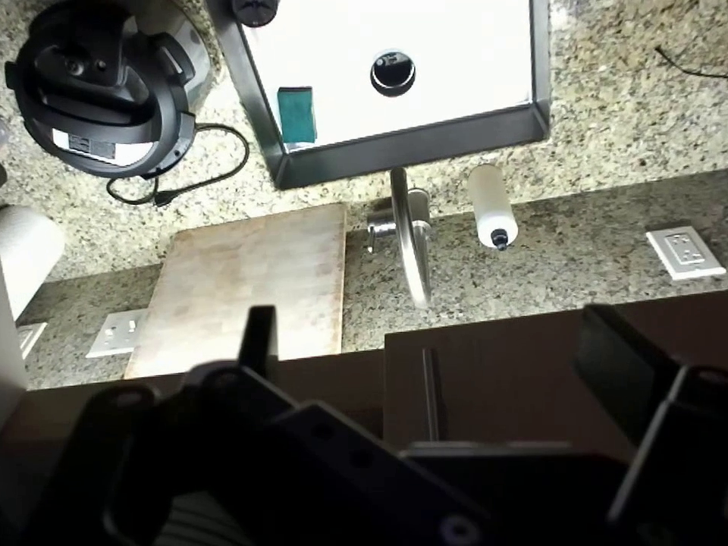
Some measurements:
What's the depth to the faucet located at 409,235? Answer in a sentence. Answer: Its depth is about 29.5 in.
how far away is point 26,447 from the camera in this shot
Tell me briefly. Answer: Roughly 19.4 in from the viewpoint.
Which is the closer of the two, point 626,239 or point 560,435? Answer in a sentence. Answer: Point 560,435 is nearer.
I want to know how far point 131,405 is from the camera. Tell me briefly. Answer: Roughly 4.0 in from the viewpoint.
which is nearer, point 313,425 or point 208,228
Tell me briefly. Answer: Going with point 313,425.
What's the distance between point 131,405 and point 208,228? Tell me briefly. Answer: 43.6 in
